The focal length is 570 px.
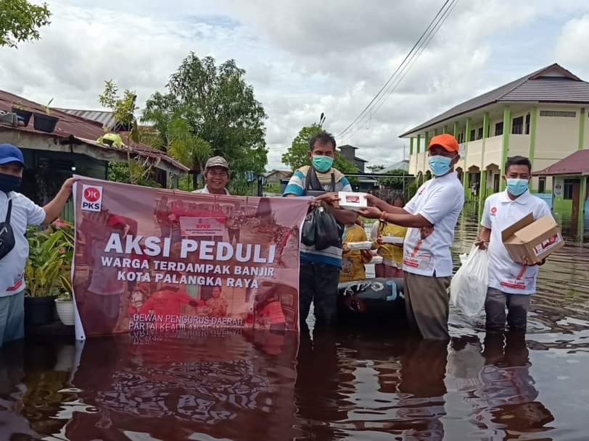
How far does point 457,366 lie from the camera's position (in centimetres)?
473

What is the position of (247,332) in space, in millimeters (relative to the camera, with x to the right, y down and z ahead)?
(-422, 1013, 5121)

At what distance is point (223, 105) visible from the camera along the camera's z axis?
23930 mm

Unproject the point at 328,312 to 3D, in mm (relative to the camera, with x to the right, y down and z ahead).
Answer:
(331, 885, 5455)

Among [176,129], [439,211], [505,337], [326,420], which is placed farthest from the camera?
[176,129]

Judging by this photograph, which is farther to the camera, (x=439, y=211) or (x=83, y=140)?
(x=83, y=140)

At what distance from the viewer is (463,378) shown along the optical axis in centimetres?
446

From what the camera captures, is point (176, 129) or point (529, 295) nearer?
point (529, 295)

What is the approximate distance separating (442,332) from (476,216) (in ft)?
75.5

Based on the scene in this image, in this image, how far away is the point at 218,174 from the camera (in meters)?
5.42

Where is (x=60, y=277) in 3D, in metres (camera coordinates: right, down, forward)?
(-2.11, 0.52, 5.14)

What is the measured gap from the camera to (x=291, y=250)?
16.8 feet

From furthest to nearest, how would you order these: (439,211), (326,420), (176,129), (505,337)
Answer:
(176,129) → (505,337) → (439,211) → (326,420)

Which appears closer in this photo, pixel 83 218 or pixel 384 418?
pixel 384 418

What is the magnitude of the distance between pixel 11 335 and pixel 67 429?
1.42 meters

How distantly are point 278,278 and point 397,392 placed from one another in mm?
1486

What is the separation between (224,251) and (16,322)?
5.70 feet

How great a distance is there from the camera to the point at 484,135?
36.3 metres

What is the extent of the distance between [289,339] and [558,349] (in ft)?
8.29

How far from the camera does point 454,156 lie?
481 cm

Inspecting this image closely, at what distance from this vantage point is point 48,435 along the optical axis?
3196mm

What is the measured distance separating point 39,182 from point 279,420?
21.6 ft

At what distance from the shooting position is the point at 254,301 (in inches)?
200
